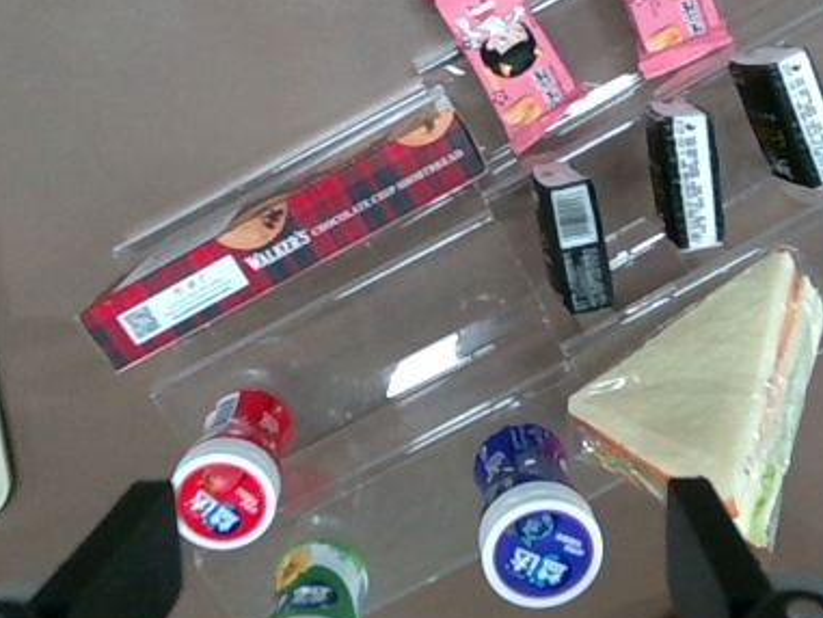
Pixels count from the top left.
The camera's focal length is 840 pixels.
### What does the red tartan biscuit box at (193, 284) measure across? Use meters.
0.043 meters.

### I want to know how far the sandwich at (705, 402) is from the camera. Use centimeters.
38.3 centimeters.

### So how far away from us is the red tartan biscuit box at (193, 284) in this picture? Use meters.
0.461 meters.

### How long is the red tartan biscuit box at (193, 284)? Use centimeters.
23.6 centimeters.

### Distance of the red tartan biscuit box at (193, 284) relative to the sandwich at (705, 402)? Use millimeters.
279 millimeters.

